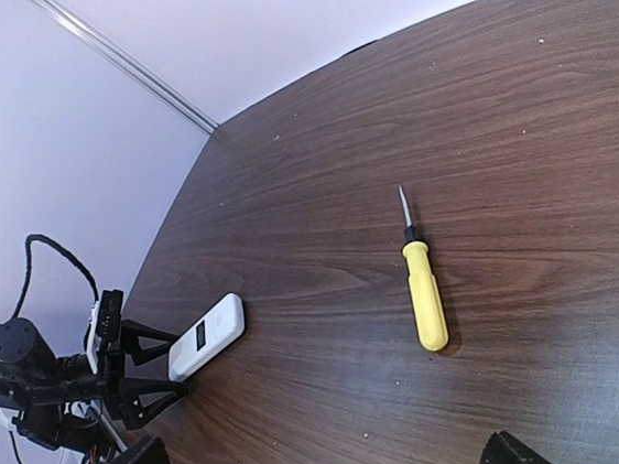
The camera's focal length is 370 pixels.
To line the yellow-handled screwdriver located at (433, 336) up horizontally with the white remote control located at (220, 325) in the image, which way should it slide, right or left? Left
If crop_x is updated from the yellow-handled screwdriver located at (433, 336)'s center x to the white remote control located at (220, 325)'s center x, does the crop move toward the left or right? Left
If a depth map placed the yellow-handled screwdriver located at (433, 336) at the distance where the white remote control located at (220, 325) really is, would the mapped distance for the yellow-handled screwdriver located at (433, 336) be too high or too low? Too high
